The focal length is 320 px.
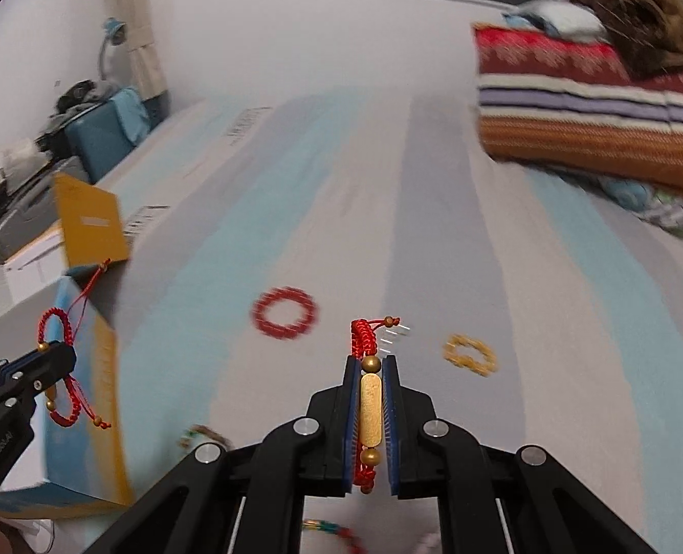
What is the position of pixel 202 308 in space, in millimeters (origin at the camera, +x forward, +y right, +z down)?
(372, -177, 38)

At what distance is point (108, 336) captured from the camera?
0.321 m

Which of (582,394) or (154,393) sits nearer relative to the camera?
(582,394)

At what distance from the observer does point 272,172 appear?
0.651m

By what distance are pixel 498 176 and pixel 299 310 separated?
0.523m

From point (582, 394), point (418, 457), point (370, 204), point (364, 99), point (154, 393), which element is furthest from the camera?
point (364, 99)

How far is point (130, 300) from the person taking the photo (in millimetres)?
392

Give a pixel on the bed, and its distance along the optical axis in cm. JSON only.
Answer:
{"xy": [570, 314], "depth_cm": 31.4}

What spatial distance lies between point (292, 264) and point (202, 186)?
0.392 metres

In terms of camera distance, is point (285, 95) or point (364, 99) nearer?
point (364, 99)

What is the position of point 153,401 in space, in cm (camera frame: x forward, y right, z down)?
(28.0, -20.8, 13.1)

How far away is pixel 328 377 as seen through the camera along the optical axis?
0.960 ft

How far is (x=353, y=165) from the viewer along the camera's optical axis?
0.644 meters

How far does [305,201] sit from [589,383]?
0.509 m

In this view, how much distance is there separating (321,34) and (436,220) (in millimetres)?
909

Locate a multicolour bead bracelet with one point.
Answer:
(332, 552)

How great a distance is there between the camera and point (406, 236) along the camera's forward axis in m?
0.450

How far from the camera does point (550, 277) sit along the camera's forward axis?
14.37 inches

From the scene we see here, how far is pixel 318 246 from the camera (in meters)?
0.447
